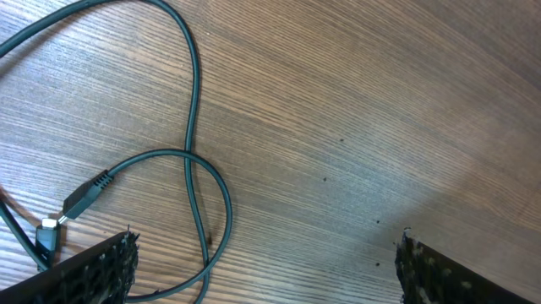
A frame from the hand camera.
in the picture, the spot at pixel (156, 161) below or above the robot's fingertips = above
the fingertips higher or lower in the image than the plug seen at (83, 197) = lower
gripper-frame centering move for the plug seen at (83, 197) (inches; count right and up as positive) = [-5.6, -1.9]
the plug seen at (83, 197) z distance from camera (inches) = 8.2
